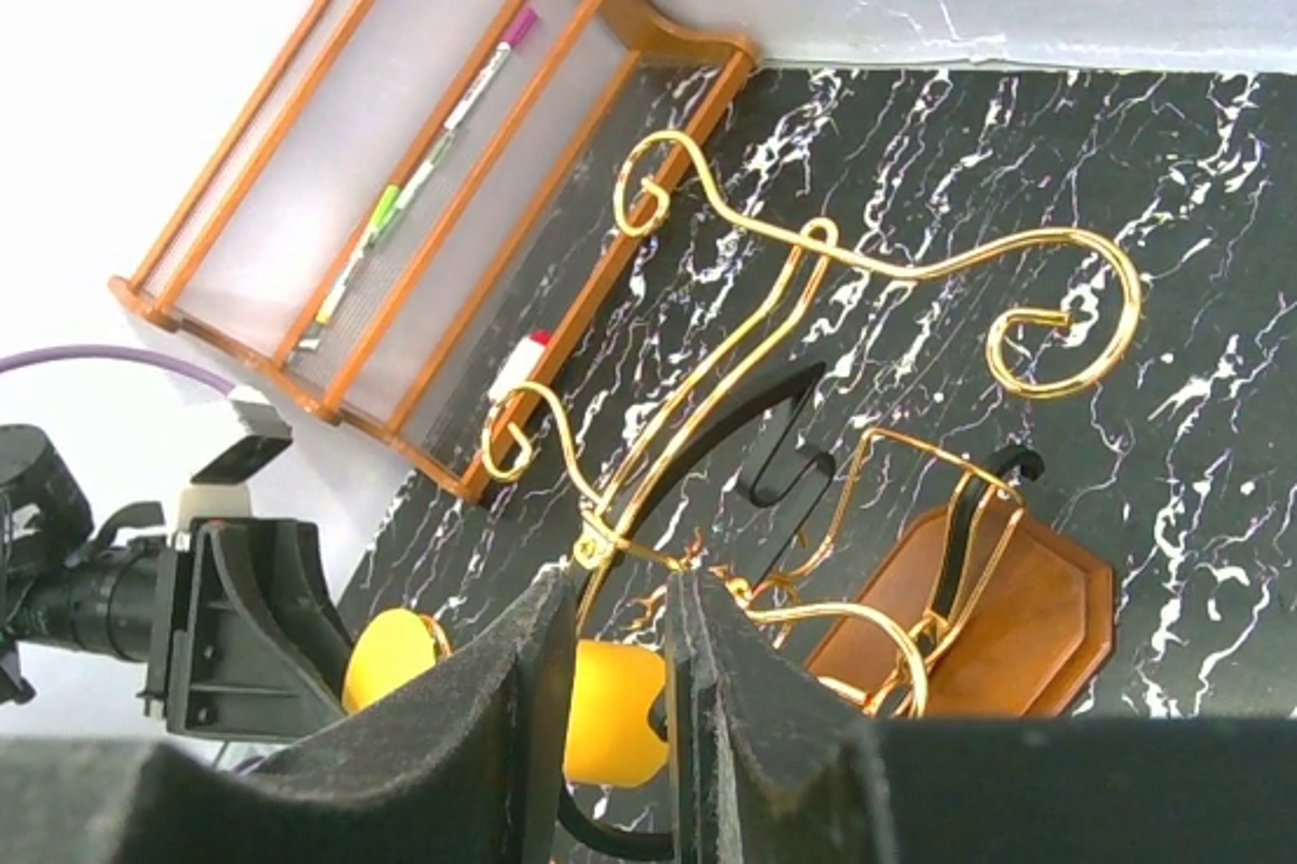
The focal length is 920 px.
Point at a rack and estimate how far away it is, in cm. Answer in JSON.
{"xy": [506, 249], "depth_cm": 94.3}
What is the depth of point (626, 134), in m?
0.92
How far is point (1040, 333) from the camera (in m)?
0.58
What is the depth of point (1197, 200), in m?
0.55
